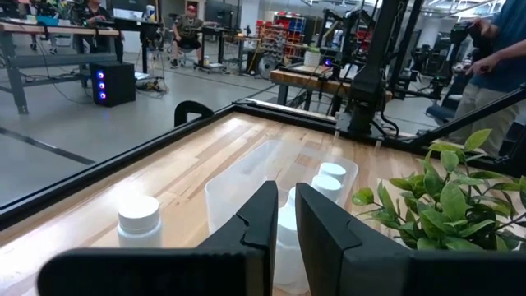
Which way is the bottle at pixel (140, 229) from the gripper, left or right? -> left
How far does the TCP still need to travel forward to reach the level of the bottle at pixel (140, 229) (centimetres)? Number only. -> 10.5
